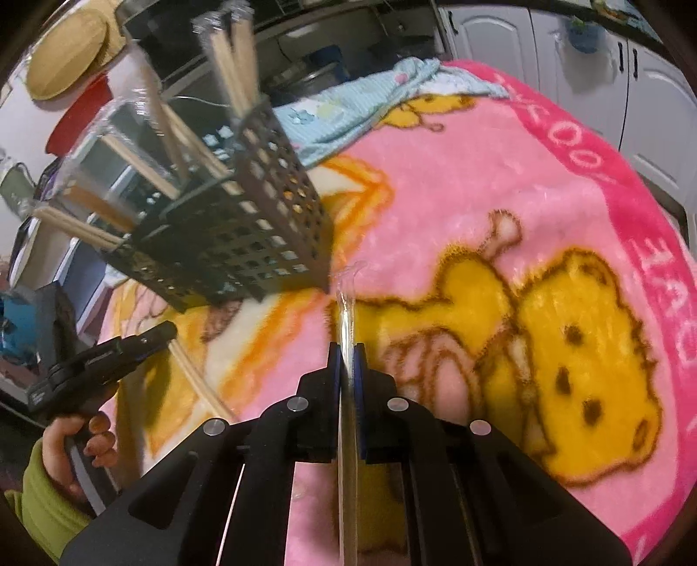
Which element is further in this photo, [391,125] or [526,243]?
[391,125]

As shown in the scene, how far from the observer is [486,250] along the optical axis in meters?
0.149

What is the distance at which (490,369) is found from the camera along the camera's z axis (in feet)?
0.396

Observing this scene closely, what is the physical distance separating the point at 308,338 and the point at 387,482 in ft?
0.335

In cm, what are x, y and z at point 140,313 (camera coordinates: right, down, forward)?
(-27.9, 3.8, 28.3)

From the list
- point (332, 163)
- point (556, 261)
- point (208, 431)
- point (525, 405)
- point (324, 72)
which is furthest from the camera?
point (324, 72)

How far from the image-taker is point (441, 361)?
134 millimetres

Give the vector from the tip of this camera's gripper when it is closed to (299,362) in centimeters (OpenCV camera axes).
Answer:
(-3.1, 1.2, 3.5)

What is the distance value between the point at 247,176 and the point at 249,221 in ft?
0.091

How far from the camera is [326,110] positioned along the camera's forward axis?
30.8 cm

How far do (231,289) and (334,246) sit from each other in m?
0.089

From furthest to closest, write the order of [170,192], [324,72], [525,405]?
[324,72] → [170,192] → [525,405]

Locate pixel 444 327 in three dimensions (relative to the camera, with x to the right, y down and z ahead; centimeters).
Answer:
(5.5, 2.3, 14.2)

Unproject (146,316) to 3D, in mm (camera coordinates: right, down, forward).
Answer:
(-256, 39, 272)

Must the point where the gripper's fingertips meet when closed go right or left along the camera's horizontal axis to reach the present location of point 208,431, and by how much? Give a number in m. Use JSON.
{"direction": "left", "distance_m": 0.041}

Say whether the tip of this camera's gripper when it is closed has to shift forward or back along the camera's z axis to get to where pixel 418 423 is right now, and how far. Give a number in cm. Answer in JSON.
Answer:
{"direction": "back", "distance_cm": 5.9}

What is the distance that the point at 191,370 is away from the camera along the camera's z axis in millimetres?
195

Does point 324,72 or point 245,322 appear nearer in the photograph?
point 245,322

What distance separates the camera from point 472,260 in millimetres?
152

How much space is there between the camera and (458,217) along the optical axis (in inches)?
6.73

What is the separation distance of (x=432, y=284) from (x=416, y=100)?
11.34 inches

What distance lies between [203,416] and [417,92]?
44.9 cm

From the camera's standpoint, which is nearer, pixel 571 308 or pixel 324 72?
pixel 571 308

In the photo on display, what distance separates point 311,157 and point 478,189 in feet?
0.609

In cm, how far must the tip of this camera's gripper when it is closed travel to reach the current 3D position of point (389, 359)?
2.9

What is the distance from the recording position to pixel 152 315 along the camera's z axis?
264 mm

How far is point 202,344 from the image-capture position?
20.5cm
